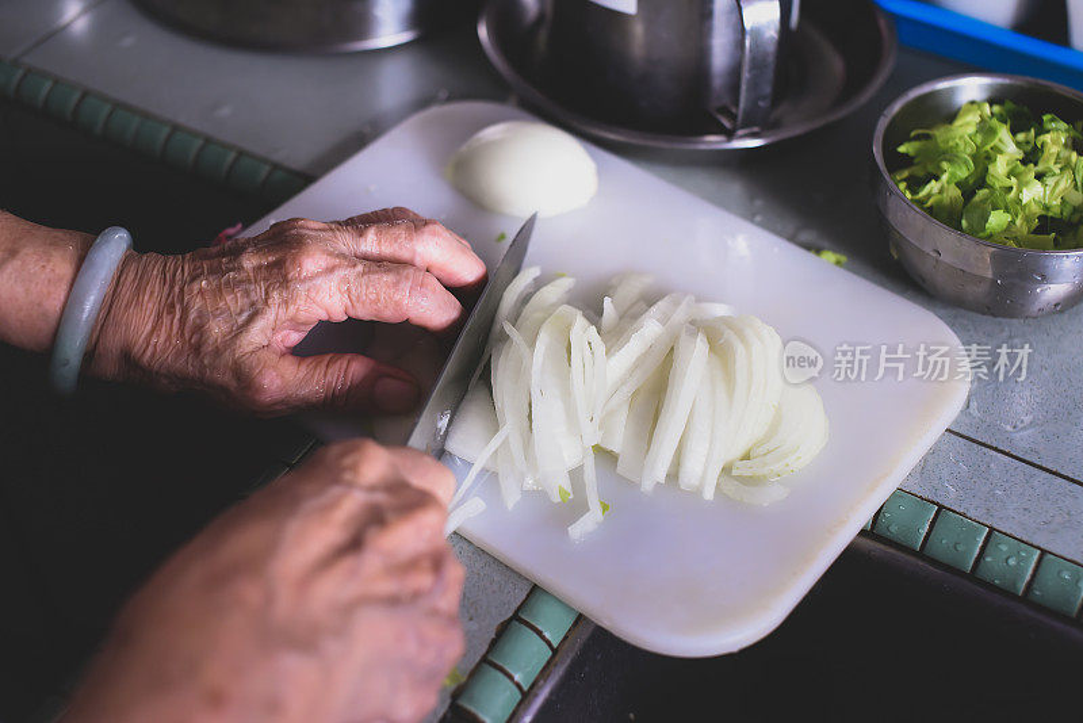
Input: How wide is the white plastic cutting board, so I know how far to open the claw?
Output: I'd estimate 0.234 m.
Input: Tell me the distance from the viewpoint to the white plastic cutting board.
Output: Approximately 0.641 m.
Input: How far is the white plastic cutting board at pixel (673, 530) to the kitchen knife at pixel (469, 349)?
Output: Roughly 0.123 m in a straight line.
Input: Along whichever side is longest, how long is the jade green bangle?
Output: Around 0.077 m long.
